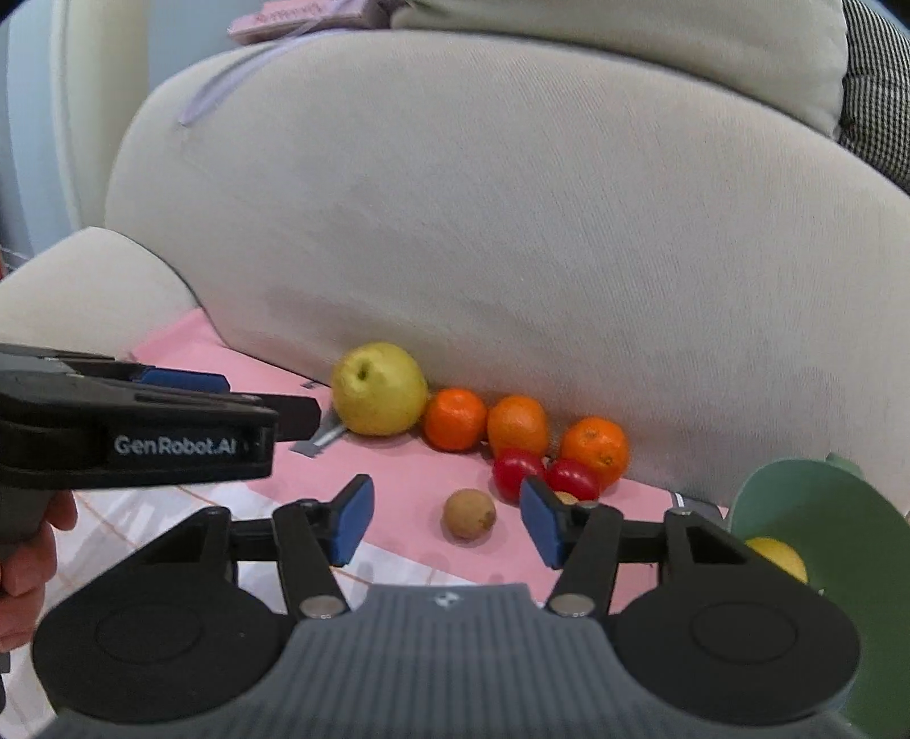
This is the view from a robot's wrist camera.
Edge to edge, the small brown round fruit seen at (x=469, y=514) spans 26 millimeters.
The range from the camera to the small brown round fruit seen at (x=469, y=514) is 200 millimeters.
